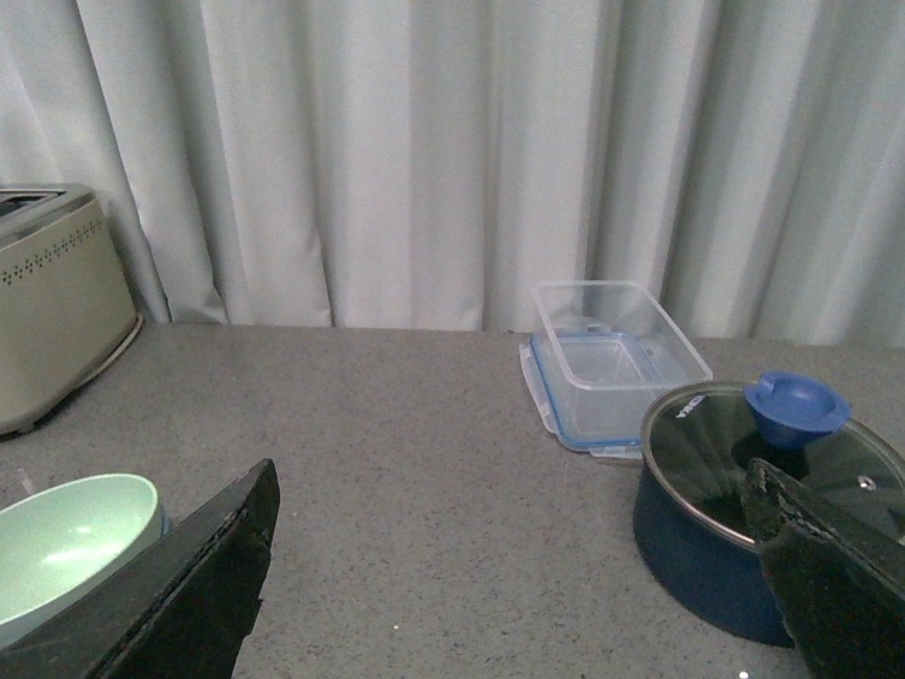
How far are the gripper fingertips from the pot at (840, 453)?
361 millimetres
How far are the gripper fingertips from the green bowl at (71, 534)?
411 millimetres
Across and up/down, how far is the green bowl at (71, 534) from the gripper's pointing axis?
274 millimetres to the left, then 237 millimetres down
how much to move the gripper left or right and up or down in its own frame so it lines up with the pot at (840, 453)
243 millimetres to the right, then 172 millimetres down
